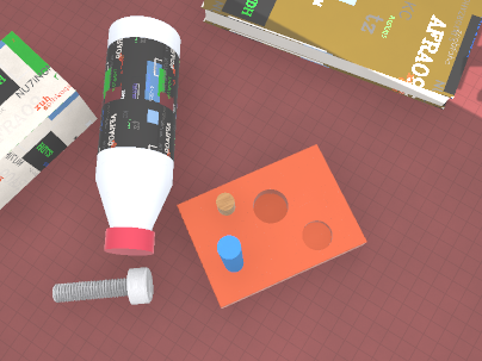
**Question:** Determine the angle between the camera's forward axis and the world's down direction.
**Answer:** around 17°

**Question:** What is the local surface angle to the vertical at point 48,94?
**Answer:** around 90°

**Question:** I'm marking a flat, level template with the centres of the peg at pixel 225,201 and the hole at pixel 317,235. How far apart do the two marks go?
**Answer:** around 61 mm

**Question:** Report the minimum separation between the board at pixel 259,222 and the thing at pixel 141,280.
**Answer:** around 32 mm

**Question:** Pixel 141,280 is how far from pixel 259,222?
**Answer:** around 83 mm

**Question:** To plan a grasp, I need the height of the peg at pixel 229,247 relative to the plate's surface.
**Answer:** around 62 mm

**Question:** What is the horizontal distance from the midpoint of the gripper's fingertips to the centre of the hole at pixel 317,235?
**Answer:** around 84 mm

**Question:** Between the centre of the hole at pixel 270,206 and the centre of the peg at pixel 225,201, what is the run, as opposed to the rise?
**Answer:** around 29 mm

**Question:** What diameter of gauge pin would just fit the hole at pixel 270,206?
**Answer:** around 23 mm

